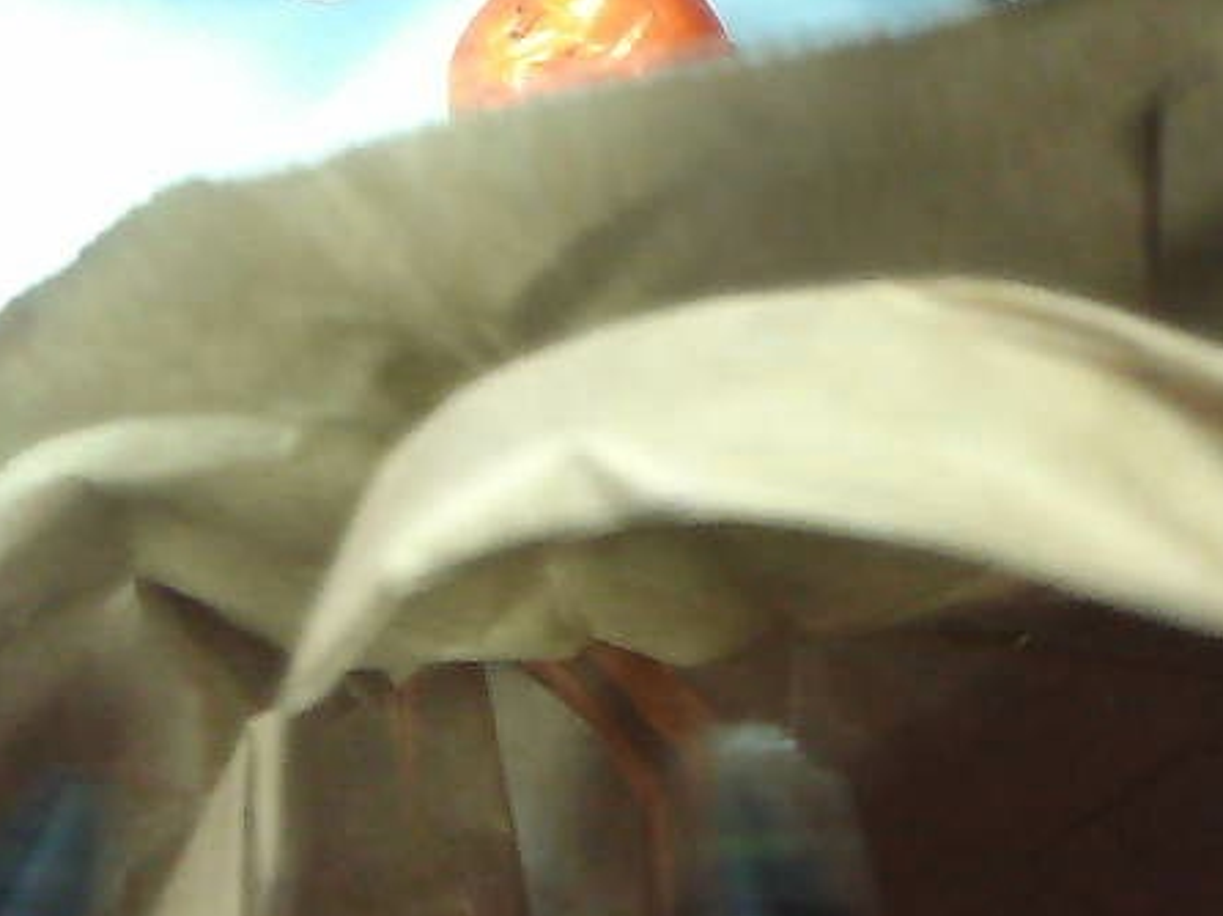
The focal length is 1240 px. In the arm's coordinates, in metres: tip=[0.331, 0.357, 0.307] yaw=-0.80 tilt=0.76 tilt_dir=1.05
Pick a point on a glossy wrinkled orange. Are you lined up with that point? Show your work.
Glossy wrinkled orange: at (582, 20)
Going straight down, the gripper lands at: (736, 592)
Error right in the picture ≈ -0.029 m
Error up in the picture ≈ 0.145 m
Picture right, in the arm's axes = (cos(yaw), sin(yaw)) = (cos(-0.80), sin(-0.80)) = (0.697, -0.717)
Picture up, in the arm's axes = (-sin(yaw), cos(yaw)) = (0.717, 0.697)
Move = error right * picture right + error up * picture up = -0.029 * (0.697, -0.717) + 0.145 * (0.717, 0.697) = (0.084, 0.122) m
Target = tip + move = (0.331, 0.357) + (0.084, 0.122) = (0.415, 0.479) m
Distance to move = sqrt(0.084^2 + 0.122^2) = 0.148 m
Lined up (within 0.02 m)? 0.148 >= 0.02, so no
